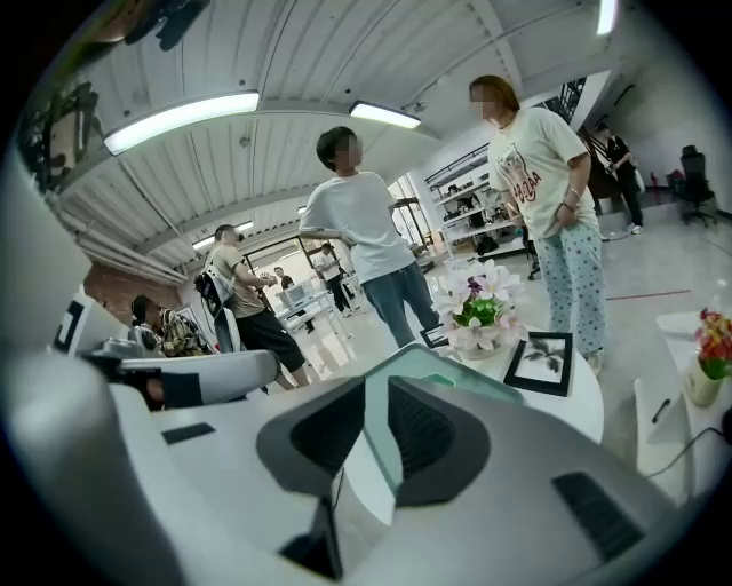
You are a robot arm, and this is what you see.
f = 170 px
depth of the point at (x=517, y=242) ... 2475 millimeters
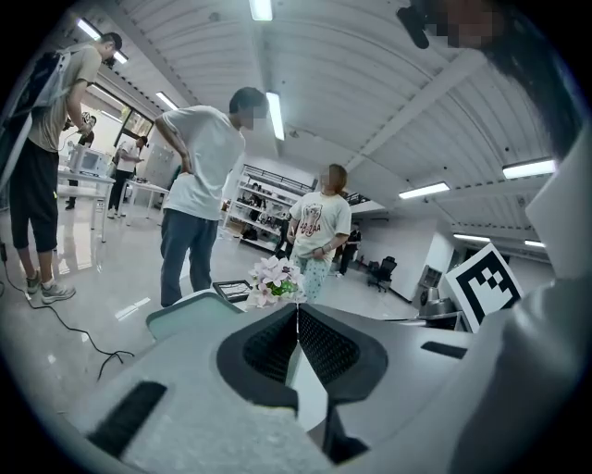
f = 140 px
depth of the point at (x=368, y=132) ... 1898 millimeters
